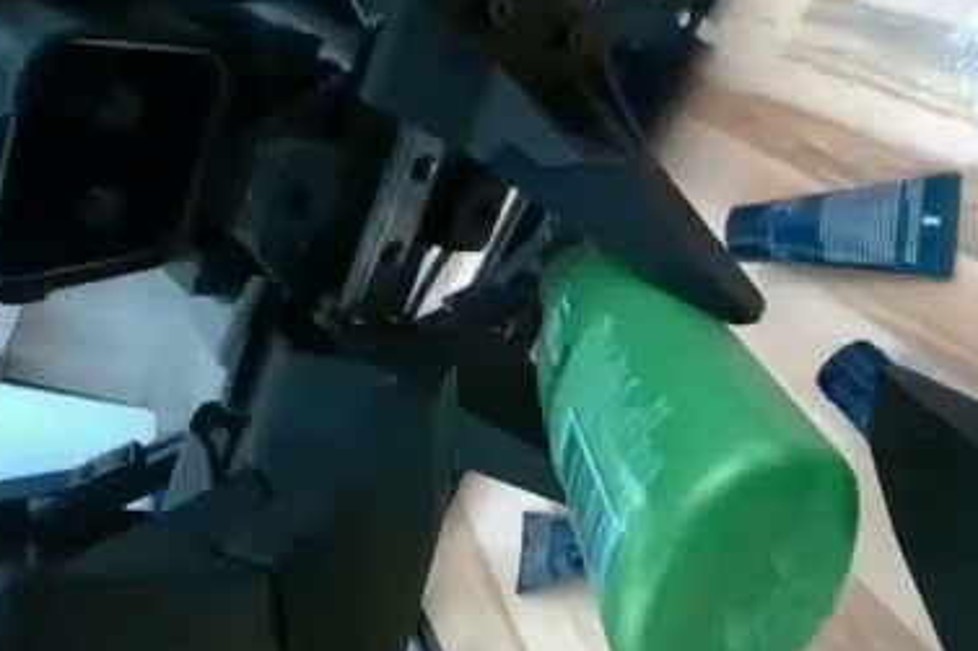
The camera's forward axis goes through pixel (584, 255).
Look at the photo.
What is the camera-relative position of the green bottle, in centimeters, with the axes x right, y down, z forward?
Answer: [1.4, 2.7, 9.3]
